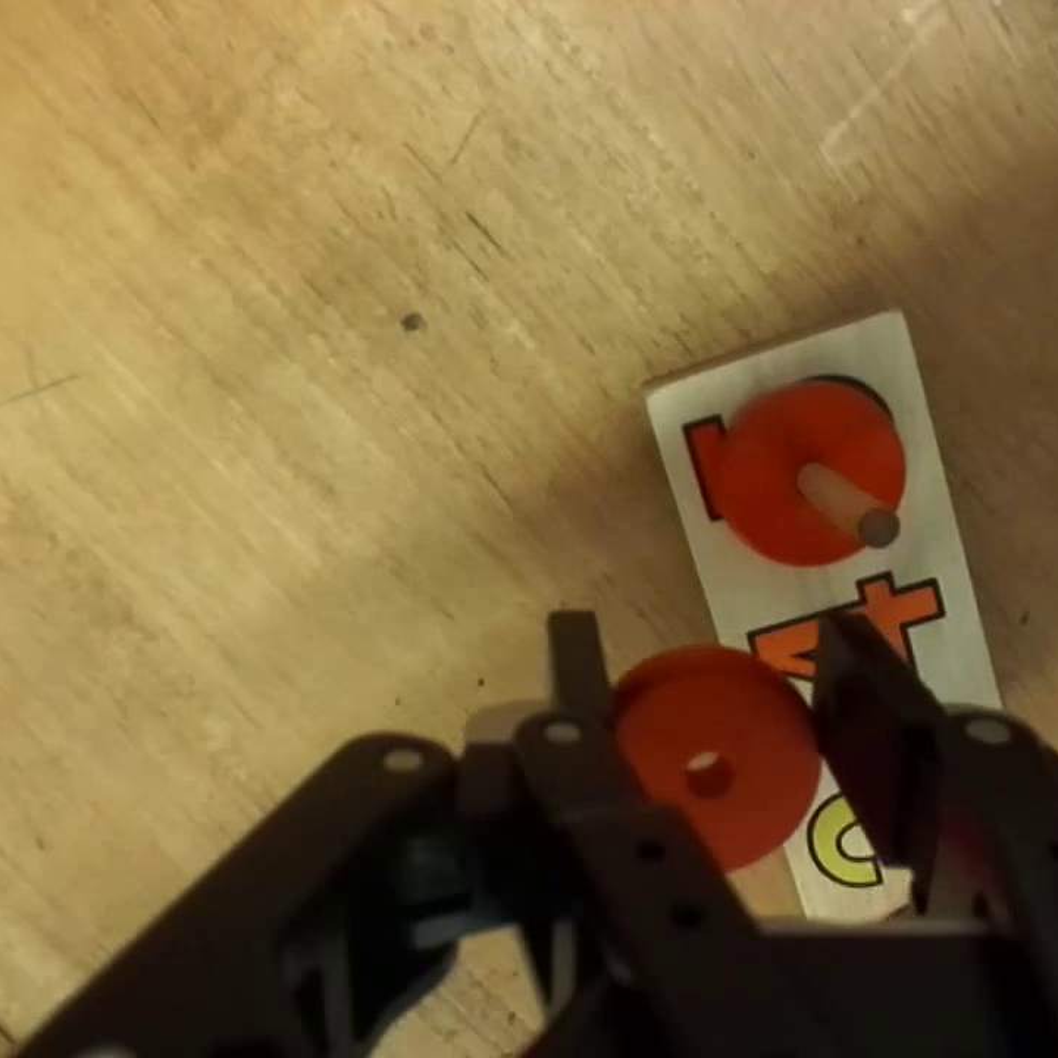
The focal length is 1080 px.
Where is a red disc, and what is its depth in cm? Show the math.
Position in the image: (816, 420)
Endpoints: (742, 539), (879, 402)
Size in pixels = sqrt((879 - 742)^2 + (539 - 402)^2) = 194 px
Real size ≈ 3.8 cm
Depth = focal length * real size / size in pixels = 1080 * 3.8 / 194 = 21.2 cm
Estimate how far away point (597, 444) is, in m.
0.23
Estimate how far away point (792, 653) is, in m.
0.24
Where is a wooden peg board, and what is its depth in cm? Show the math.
Position in the image: (901, 582)
Endpoints: (700, 574), (951, 508)
Size in pixels = sqrt((951 - 700)^2 + (574 - 508)^2) = 260 px
Real size ≈ 5.6 cm
Depth = focal length * real size / size in pixels = 1080 * 5.6 / 260 = 23.3 cm
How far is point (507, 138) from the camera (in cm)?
21.8
